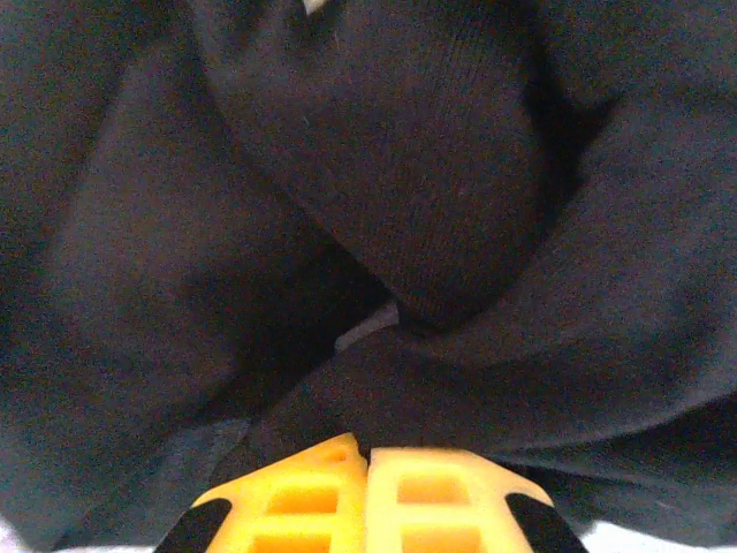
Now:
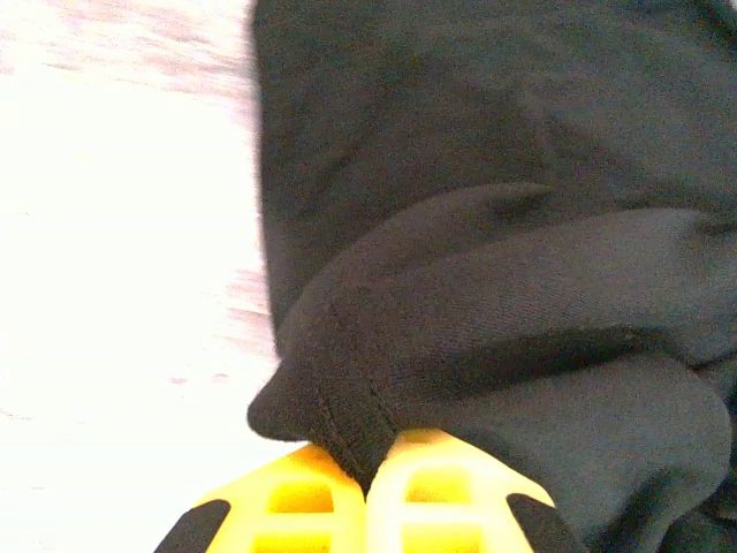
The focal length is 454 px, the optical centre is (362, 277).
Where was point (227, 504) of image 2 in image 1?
on the gripper
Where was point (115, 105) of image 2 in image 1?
out of view
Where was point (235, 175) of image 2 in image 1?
out of view
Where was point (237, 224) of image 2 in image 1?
out of view
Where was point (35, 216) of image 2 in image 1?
out of view
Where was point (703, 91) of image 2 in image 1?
out of view
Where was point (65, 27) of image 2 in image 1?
out of view
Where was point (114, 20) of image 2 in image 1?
out of view
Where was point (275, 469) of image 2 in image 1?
on the gripper
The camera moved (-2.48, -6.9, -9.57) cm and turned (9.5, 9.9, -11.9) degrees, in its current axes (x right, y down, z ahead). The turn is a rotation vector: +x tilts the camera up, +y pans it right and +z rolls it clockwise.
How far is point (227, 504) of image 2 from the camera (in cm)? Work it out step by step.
In image 1: it moves with the camera, so can't triangulate
Estimated depth ≈ 6.3 cm
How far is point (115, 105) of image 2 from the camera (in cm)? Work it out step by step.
In image 1: out of view, so can't triangulate
Estimated depth ≈ 19.5 cm
